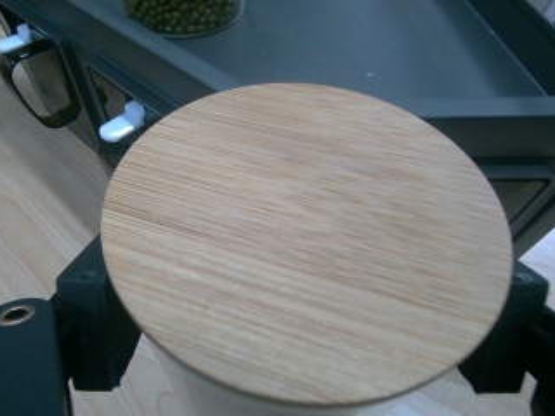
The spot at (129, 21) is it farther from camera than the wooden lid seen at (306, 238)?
yes
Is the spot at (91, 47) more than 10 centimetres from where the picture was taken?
yes
